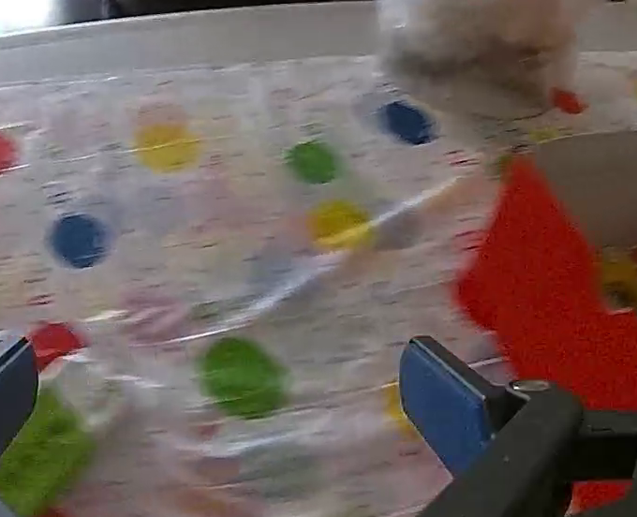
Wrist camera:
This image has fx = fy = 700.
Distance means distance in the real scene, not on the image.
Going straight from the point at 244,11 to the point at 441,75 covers 20 centimetres.
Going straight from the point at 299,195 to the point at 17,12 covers 195 centimetres.
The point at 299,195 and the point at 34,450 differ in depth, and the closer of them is the point at 34,450.
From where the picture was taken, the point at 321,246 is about 45 centimetres away.
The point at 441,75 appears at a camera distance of 59 centimetres.
